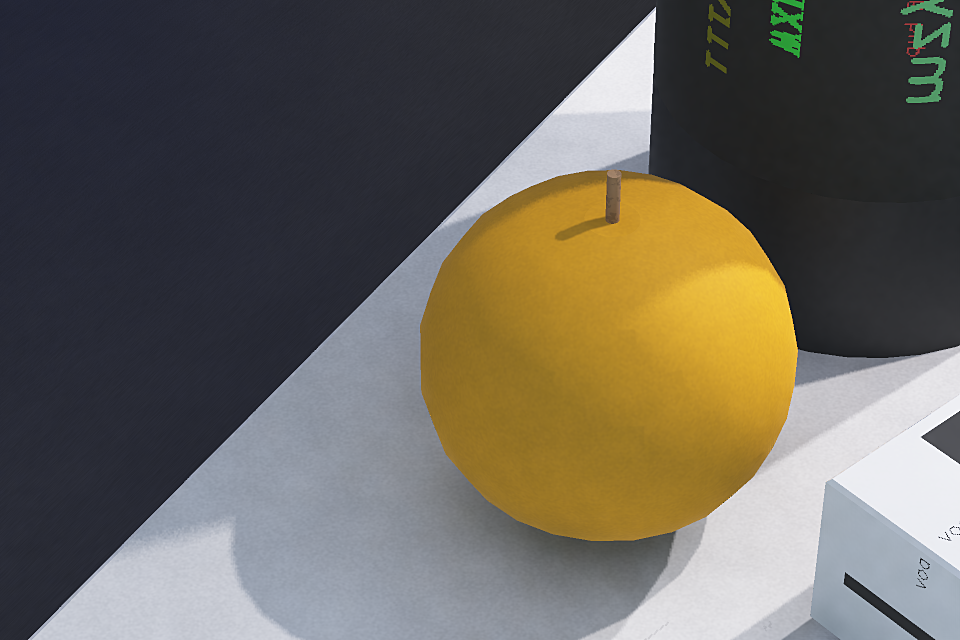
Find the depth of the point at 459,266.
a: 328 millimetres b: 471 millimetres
b
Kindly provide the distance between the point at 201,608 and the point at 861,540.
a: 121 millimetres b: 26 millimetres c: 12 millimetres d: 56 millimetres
a
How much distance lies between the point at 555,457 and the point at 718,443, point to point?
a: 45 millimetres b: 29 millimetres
b
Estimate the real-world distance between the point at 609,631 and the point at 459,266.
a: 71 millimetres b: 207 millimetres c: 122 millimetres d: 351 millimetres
a
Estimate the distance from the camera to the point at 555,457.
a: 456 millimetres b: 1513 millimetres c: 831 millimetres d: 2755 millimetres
a
